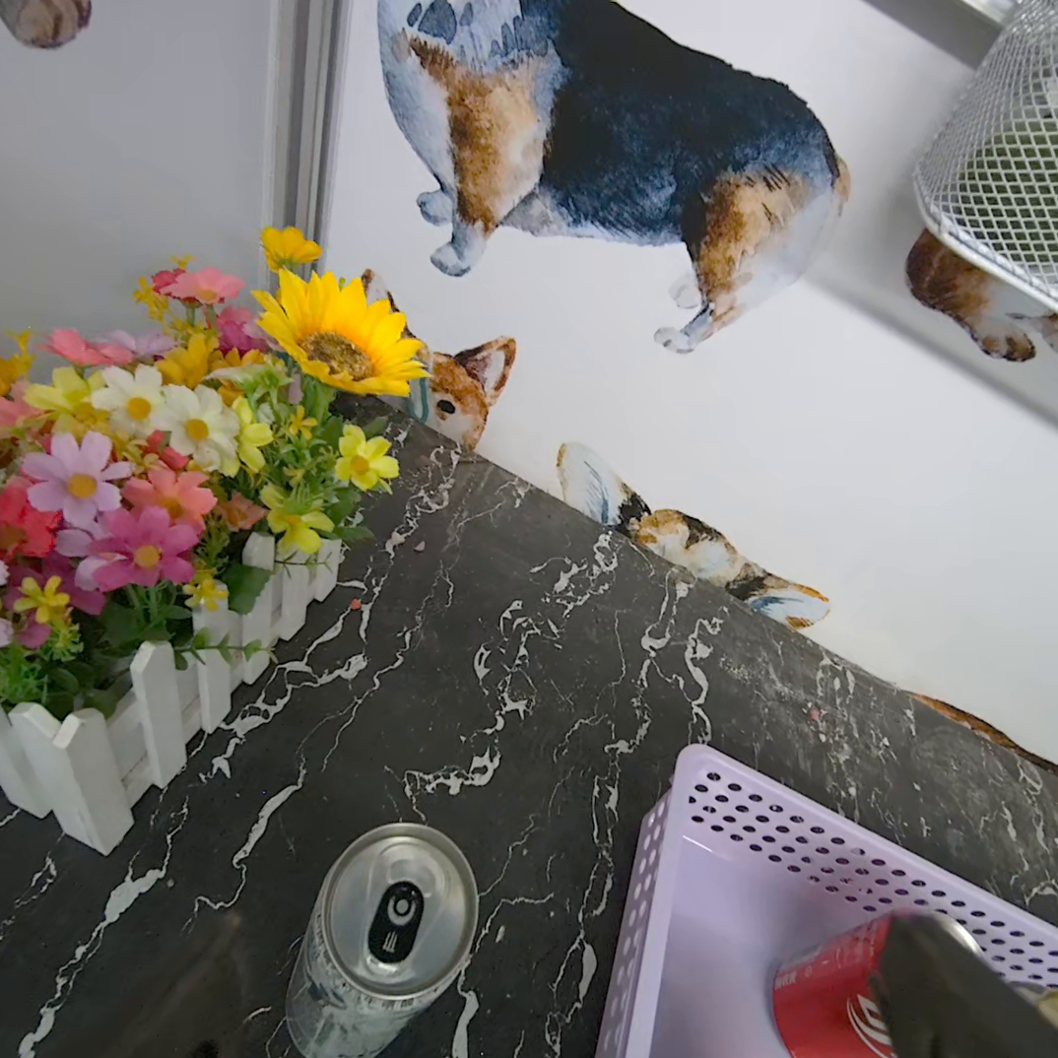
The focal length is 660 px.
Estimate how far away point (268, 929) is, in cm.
33.6
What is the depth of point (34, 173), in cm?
32.4
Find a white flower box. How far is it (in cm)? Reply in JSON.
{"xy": [107, 747], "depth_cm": 28.1}
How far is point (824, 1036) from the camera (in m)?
0.36
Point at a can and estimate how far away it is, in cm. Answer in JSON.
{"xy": [381, 951], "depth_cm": 22.0}
